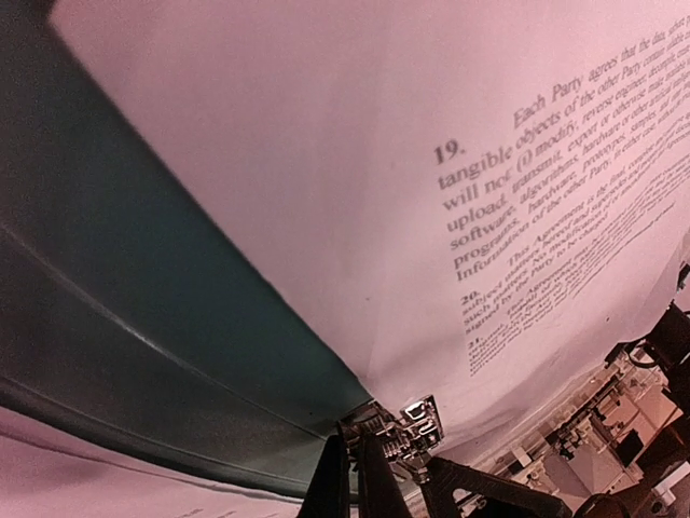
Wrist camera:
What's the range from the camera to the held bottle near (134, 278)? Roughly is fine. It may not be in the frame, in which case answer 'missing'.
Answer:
missing
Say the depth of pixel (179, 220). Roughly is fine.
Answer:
roughly 0.04 m
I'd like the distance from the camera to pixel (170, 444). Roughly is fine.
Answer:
roughly 0.06 m
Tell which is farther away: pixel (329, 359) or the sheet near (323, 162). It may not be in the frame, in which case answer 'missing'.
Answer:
pixel (329, 359)
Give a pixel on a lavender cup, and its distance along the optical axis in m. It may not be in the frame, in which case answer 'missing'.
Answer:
missing
